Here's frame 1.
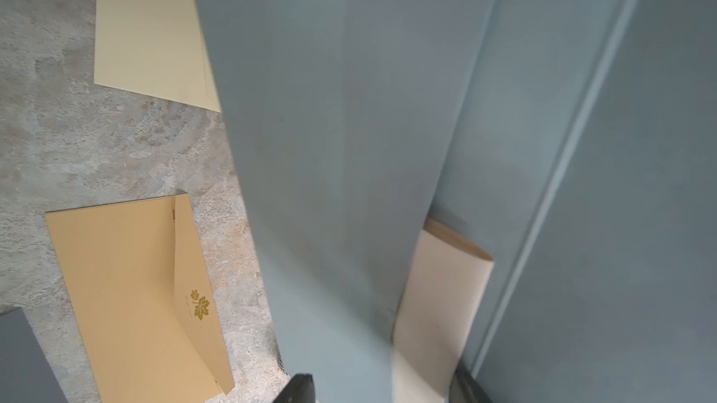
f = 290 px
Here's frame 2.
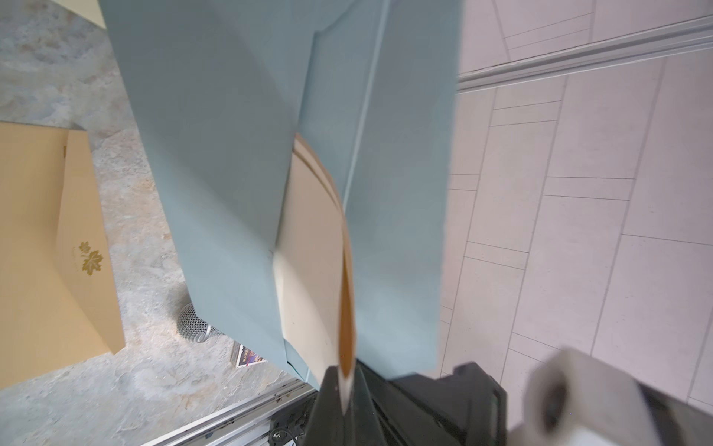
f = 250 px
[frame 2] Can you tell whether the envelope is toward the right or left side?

left

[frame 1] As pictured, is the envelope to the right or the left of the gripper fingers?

left

